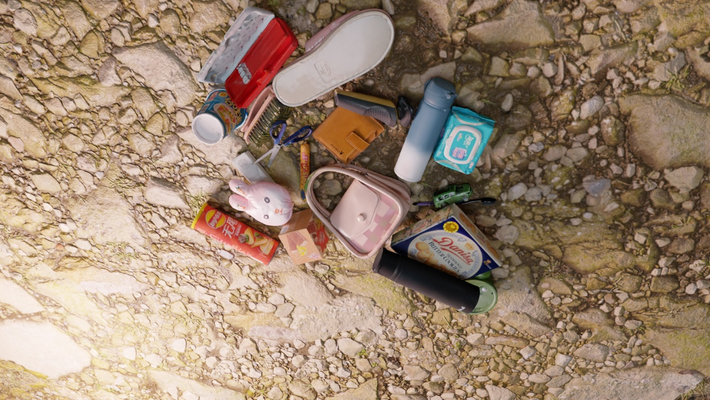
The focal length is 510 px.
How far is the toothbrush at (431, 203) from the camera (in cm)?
116.5
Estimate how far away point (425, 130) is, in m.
1.018
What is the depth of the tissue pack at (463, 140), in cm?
105.5
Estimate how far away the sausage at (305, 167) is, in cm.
117.7
